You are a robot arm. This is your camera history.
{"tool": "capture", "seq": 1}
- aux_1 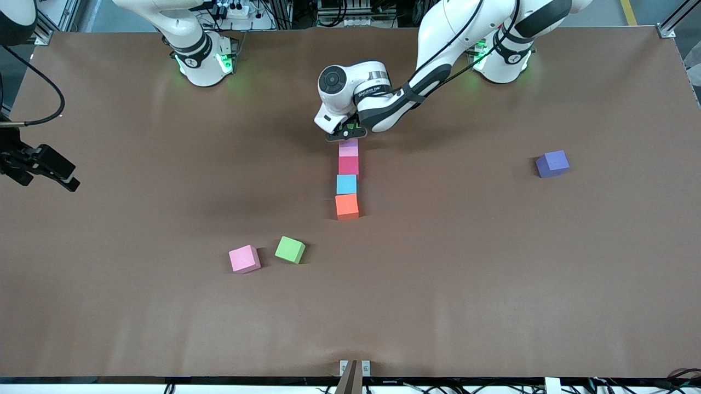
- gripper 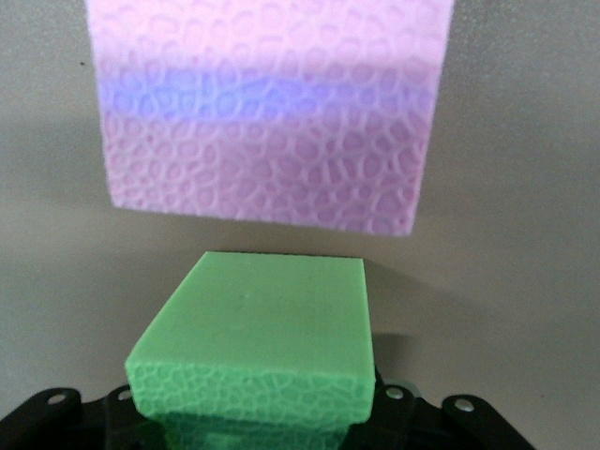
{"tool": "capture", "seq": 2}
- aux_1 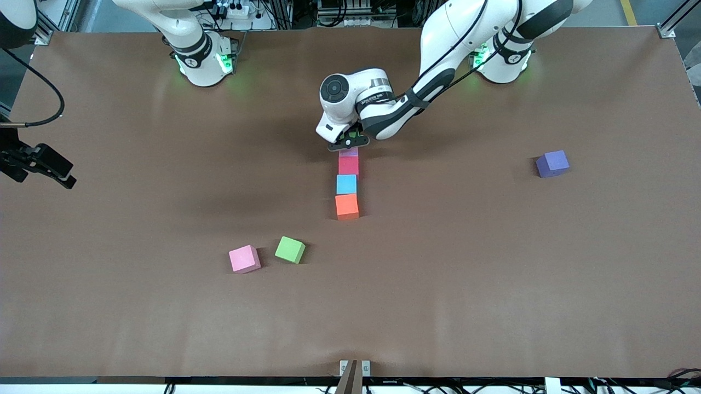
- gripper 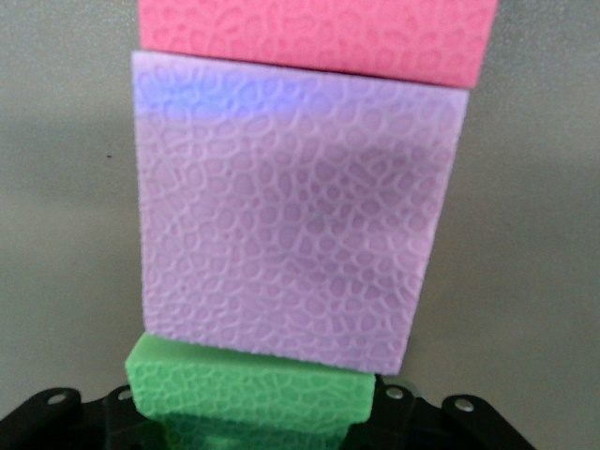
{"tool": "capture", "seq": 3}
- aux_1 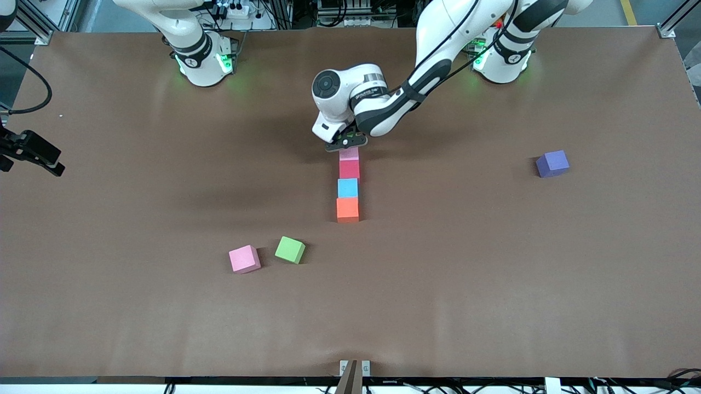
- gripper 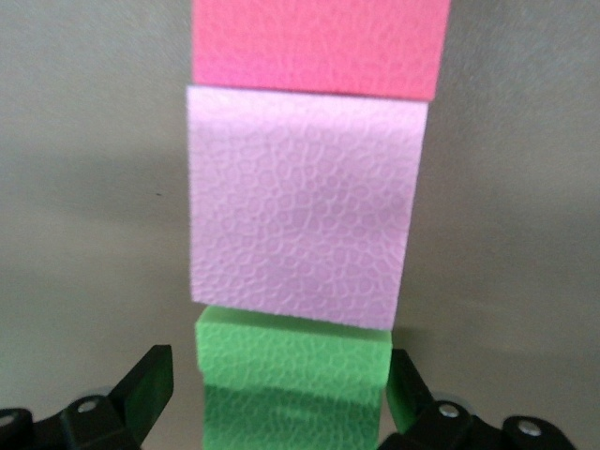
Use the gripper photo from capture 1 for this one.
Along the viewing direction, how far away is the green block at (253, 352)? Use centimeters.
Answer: 8.8 cm
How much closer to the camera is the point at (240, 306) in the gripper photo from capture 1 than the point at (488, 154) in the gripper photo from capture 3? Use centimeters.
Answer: 4.0 cm
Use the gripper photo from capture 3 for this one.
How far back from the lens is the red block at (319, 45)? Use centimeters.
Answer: 9.0 cm
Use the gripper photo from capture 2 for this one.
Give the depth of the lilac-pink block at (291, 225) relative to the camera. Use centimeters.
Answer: 7.2 cm
